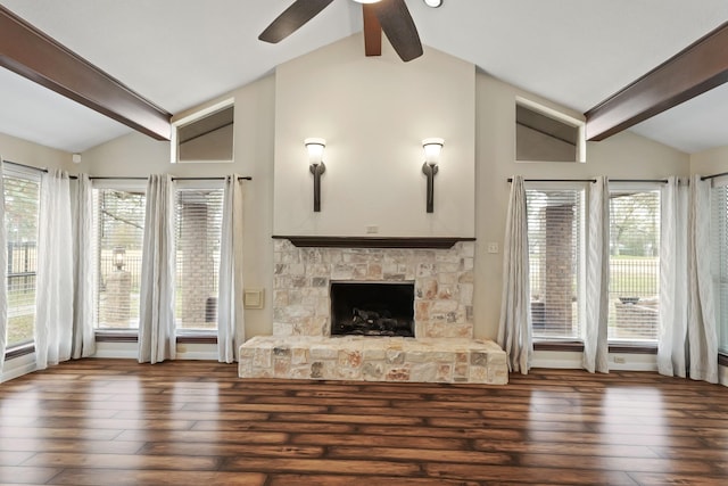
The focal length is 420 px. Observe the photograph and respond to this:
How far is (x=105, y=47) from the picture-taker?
3160mm

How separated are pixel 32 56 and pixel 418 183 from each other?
125 inches

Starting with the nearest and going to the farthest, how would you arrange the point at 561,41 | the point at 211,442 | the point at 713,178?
the point at 211,442 → the point at 561,41 → the point at 713,178

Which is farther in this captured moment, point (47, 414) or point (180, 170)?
point (180, 170)

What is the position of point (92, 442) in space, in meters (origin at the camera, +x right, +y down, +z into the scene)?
(-1.74, 1.28, 2.71)

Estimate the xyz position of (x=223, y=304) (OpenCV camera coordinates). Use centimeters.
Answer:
(-149, 65, 448)

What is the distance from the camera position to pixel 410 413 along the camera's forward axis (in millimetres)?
3211

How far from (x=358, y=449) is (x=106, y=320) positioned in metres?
3.63

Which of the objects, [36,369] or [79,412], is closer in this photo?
[79,412]

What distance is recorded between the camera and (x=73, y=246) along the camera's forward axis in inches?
180

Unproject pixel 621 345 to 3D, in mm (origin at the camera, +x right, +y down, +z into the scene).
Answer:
(2703, 1074, 4426)

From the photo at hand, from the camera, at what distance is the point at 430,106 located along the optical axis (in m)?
4.36

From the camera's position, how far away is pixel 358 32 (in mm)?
4391

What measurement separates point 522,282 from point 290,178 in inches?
103

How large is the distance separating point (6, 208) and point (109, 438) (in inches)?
105

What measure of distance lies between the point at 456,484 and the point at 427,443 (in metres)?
0.47

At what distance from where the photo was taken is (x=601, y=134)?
13.4 ft

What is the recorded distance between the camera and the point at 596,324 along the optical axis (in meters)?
4.30

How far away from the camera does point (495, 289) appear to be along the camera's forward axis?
446cm

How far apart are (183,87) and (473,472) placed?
13.5ft

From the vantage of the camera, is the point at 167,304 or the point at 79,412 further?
the point at 167,304

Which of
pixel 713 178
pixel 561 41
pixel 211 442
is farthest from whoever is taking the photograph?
pixel 713 178

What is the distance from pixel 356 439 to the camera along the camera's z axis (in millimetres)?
2773
